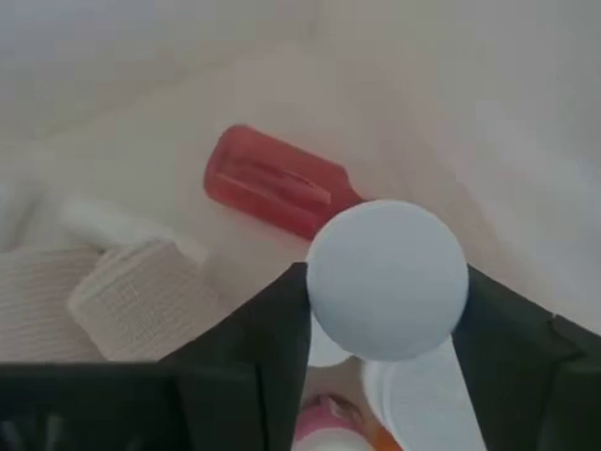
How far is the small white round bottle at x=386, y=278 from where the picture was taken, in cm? 8.8 centimetres
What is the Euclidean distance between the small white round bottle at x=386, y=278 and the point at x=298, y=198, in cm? 13.0 centimetres
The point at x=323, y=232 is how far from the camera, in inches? 3.6 inches
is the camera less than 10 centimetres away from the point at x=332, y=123 no
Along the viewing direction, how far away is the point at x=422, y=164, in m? 0.223 metres
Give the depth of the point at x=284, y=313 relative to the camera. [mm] 82 millimetres
